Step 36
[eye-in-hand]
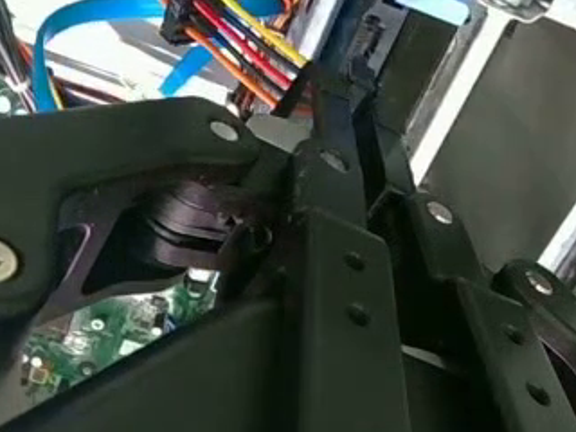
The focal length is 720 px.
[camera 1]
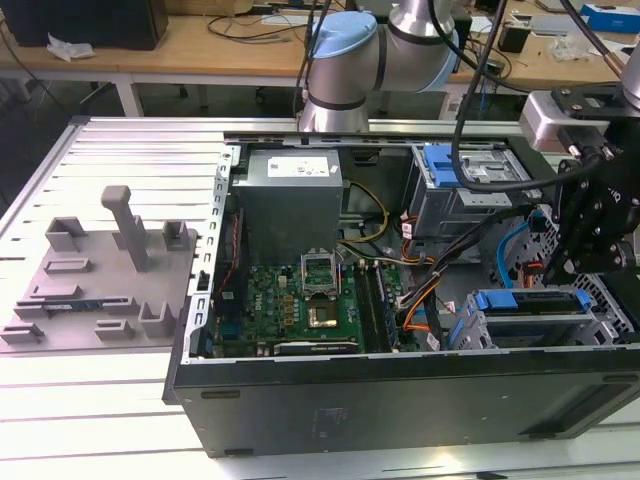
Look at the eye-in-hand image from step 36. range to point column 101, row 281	104 millimetres
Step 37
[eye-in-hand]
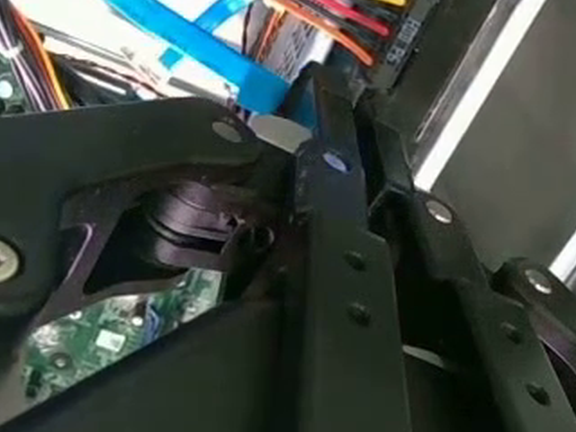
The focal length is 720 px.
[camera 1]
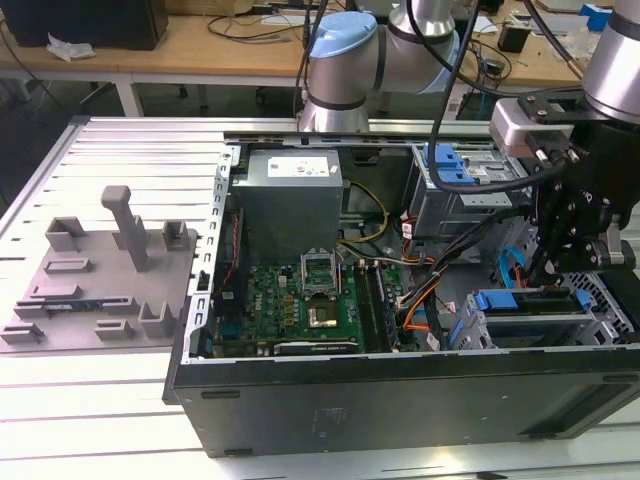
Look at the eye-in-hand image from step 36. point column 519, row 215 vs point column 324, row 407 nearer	point column 324, row 407
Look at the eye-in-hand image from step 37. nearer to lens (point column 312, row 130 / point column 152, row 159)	point column 152, row 159
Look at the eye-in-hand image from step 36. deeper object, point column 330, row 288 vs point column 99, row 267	point column 99, row 267
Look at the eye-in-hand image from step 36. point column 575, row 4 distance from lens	161 millimetres
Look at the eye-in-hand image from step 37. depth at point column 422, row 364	92 millimetres
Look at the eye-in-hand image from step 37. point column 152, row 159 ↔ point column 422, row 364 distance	44 millimetres
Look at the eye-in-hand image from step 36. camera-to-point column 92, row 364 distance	408 millimetres
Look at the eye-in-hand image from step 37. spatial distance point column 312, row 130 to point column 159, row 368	65 millimetres
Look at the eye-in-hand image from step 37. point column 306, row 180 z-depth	111 millimetres
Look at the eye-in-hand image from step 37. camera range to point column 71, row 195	83 millimetres
